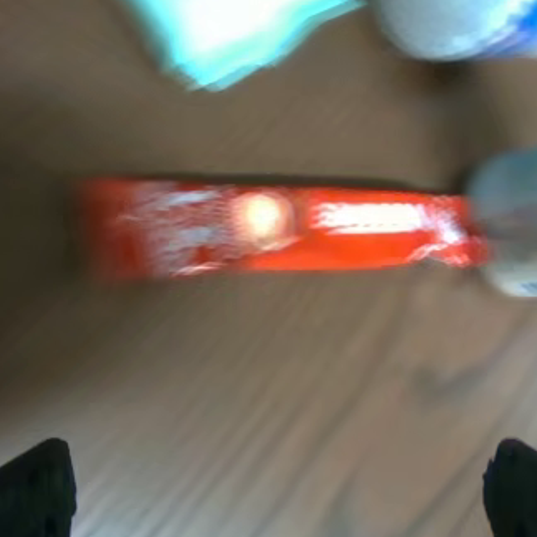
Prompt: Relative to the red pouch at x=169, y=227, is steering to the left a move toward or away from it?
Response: Toward

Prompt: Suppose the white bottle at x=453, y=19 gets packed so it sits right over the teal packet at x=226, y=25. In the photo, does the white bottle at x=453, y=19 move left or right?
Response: Left

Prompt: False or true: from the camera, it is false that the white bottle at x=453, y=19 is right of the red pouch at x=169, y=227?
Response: False

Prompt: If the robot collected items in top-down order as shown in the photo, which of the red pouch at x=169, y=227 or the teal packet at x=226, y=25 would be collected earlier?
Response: The teal packet

